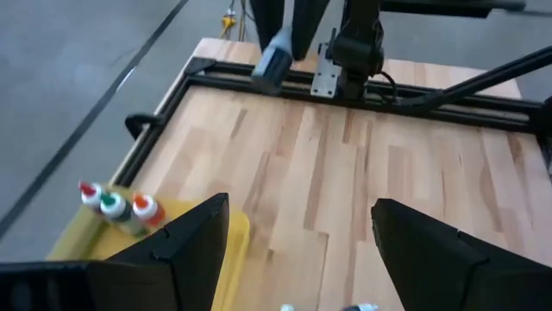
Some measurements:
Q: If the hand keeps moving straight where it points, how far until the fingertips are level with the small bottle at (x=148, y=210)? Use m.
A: 0.228
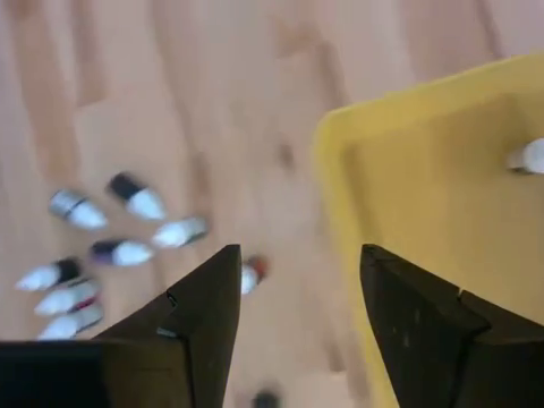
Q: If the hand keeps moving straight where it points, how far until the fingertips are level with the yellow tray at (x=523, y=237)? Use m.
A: 0.105
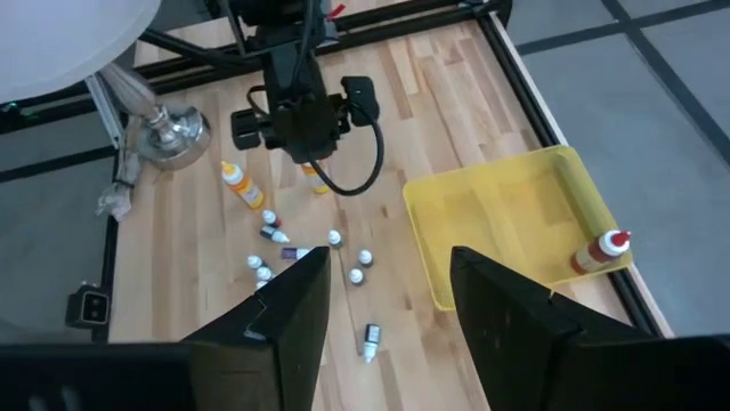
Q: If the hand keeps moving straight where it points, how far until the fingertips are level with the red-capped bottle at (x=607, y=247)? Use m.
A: 0.295
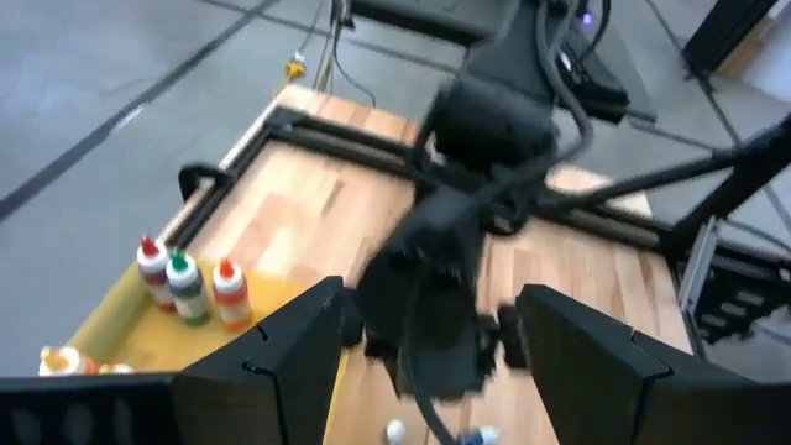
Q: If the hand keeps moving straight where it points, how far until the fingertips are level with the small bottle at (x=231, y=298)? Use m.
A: 0.270
